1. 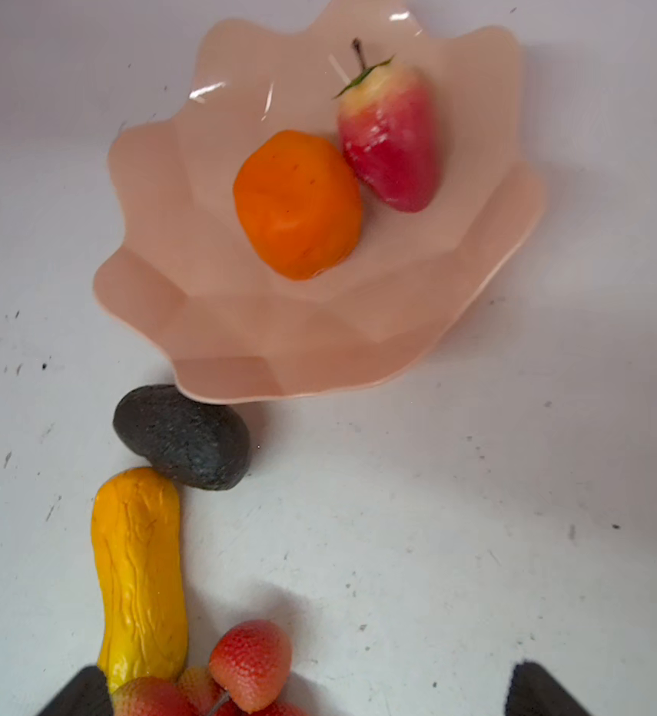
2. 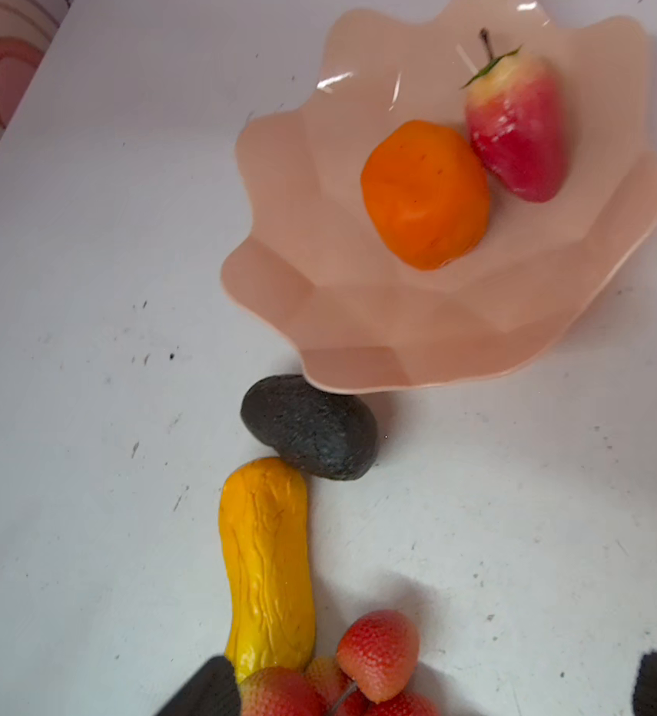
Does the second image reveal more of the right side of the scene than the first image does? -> no
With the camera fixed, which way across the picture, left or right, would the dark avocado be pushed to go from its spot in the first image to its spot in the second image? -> right
